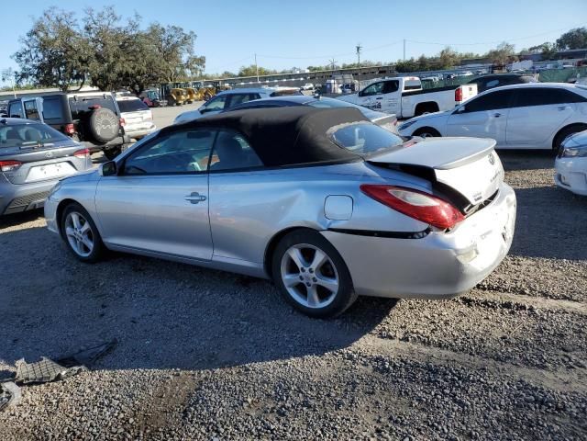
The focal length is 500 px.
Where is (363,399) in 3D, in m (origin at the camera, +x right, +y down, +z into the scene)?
(0.40, 1.01, 2.79)

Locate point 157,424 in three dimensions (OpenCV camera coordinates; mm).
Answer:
(-755, 1131, 2746)

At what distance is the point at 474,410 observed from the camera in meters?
2.60

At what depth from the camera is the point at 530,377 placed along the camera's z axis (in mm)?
2832

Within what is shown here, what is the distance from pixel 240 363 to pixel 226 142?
5.94ft

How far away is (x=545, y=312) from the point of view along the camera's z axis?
356cm

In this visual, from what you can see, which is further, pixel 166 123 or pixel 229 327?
pixel 166 123

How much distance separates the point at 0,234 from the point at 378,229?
6.00 metres

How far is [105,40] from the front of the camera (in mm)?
49031

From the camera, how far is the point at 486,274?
3.36 metres

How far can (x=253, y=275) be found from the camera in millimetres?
4008

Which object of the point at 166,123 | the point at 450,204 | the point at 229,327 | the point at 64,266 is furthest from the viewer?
the point at 166,123

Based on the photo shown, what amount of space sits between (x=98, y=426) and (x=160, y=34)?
6334 centimetres

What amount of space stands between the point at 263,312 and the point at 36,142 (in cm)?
534

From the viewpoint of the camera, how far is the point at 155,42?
2250 inches

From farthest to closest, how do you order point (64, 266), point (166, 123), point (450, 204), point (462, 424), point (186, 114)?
1. point (166, 123)
2. point (186, 114)
3. point (64, 266)
4. point (450, 204)
5. point (462, 424)

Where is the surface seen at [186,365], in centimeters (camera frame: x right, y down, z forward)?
(-71, 96, 331)

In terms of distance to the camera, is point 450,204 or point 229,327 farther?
point 229,327

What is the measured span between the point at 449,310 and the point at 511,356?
0.72 m

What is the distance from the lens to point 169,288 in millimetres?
4562

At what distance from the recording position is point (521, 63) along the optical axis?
53.5 metres

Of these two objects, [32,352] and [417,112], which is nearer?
[32,352]

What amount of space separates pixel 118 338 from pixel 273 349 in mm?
1234
